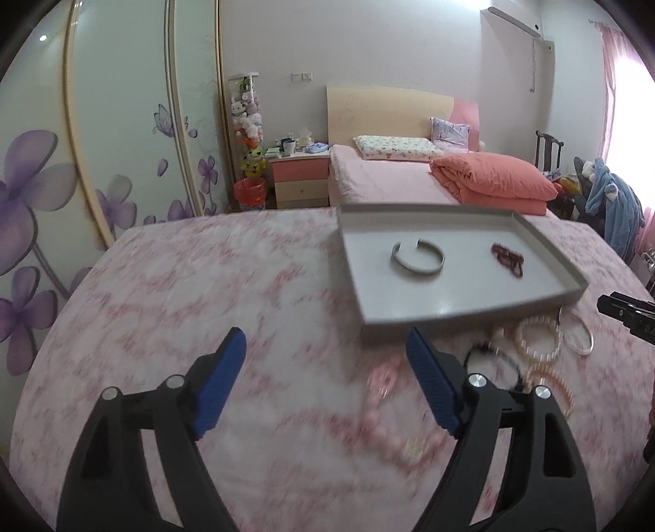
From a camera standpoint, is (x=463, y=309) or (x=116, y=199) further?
(x=116, y=199)

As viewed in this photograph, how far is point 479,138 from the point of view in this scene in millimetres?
2015

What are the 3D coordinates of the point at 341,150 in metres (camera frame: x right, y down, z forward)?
(0.117, -0.933, 1.865)

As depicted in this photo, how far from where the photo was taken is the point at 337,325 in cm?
22.3

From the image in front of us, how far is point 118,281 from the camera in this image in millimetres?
270

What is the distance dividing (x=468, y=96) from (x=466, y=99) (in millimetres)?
38

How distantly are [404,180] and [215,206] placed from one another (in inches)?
52.79

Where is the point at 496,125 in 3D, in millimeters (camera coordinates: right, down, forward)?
(1818, -1506, 1909)

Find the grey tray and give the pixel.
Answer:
[470, 311]

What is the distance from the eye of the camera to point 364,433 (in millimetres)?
145

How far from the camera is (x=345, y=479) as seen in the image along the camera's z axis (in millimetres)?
118

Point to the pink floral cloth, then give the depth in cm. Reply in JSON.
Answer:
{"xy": [184, 287], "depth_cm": 26.3}

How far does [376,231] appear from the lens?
34.4 cm

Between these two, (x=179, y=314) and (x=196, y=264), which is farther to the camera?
(x=196, y=264)

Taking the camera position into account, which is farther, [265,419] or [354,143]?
[354,143]

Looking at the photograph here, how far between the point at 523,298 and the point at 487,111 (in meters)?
2.70

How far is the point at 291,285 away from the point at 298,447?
0.16 m

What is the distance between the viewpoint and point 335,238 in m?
0.34

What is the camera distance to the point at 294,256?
1.003 ft
